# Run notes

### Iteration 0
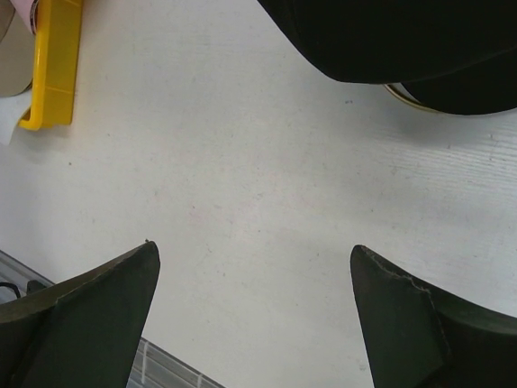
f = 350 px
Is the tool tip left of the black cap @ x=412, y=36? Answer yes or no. yes

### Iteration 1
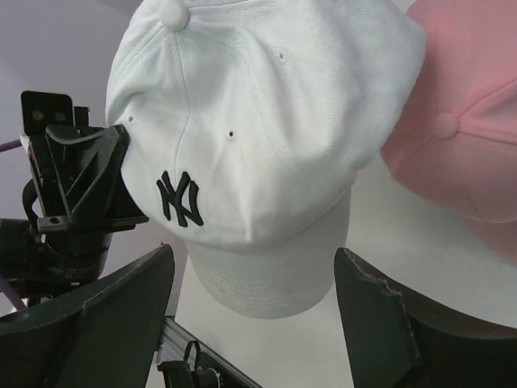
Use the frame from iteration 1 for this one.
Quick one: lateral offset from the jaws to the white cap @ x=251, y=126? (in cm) 0.4 left
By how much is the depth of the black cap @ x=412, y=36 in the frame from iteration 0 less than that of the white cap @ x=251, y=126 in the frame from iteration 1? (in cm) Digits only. 6.6
